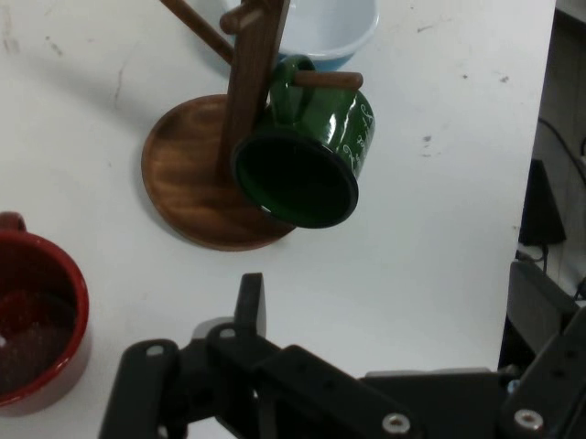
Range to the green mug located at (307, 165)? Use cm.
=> The distance between the lens and the green mug located at (307, 165) is 40.9 centimeters.
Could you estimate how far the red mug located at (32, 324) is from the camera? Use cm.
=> The red mug located at (32, 324) appears at a camera distance of 37.8 centimeters.
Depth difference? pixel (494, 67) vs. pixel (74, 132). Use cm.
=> With pixel (74, 132) set to zero depth, pixel (494, 67) sits at 15.7 centimeters.
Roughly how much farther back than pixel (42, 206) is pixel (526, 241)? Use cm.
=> Compared with pixel (42, 206), pixel (526, 241) is farther from the lens by 75.3 centimeters.
